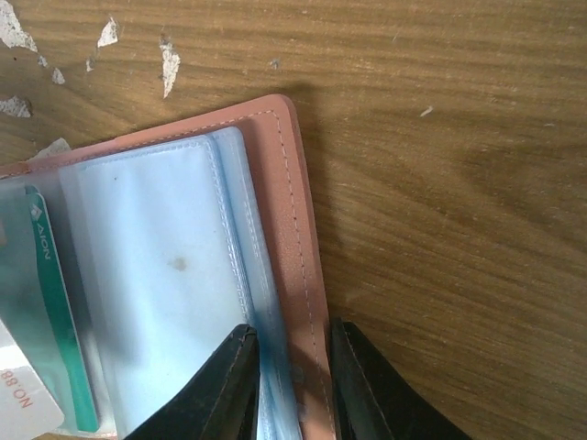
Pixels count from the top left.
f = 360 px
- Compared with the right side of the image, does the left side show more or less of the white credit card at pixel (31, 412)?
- more
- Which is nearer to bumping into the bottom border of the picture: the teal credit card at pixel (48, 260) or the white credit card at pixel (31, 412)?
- the white credit card
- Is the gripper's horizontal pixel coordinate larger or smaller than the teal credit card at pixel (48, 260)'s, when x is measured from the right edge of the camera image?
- smaller
